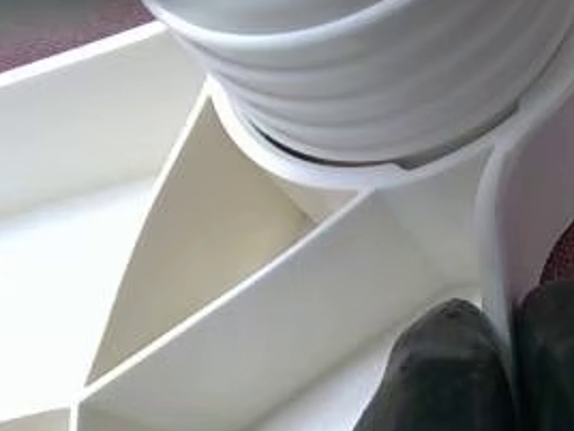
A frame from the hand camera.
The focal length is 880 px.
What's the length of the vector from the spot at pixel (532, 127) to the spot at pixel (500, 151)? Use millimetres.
4 millimetres.
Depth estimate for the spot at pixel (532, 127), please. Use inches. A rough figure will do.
4 inches.
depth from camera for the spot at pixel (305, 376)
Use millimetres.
133 millimetres.
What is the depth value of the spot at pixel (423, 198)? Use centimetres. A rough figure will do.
10 centimetres.
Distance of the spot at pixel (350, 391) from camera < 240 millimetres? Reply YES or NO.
YES.
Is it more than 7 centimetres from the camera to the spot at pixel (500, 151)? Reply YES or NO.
YES.
